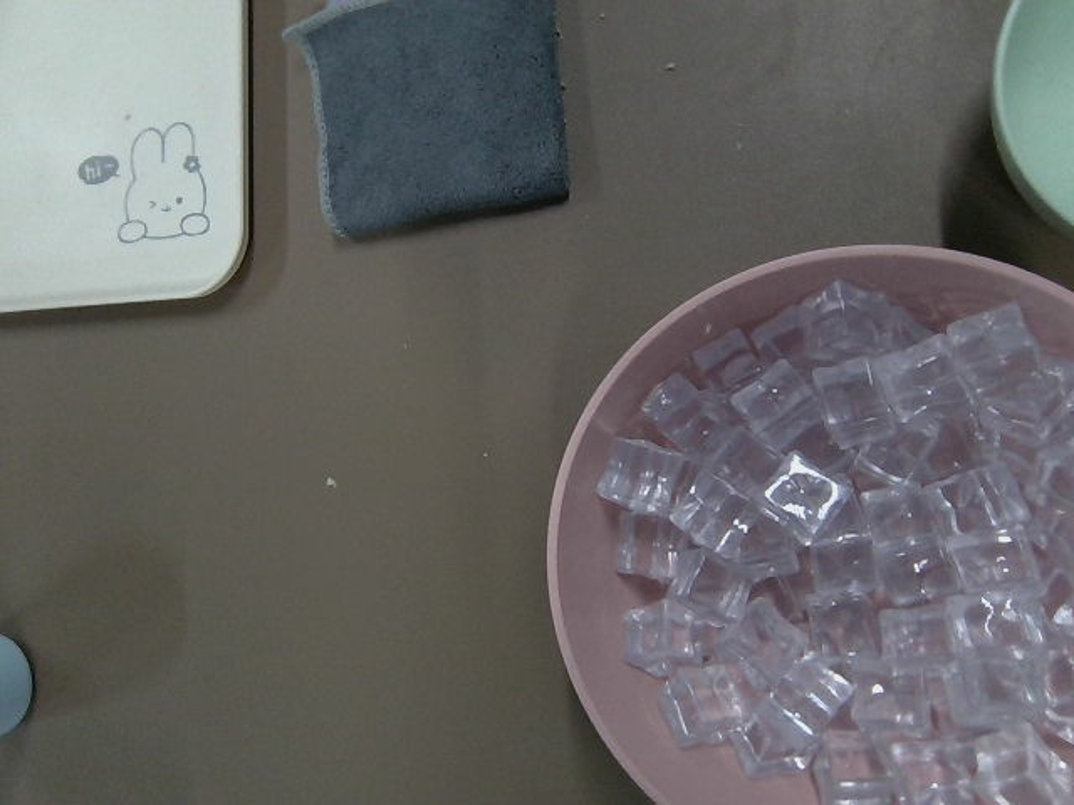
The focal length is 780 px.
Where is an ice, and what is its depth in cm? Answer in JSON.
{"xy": [643, 477], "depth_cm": 28.6}
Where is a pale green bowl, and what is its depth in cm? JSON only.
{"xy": [1034, 54], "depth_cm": 28.3}
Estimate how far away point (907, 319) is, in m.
0.264
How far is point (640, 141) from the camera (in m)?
0.355
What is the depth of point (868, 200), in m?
0.328
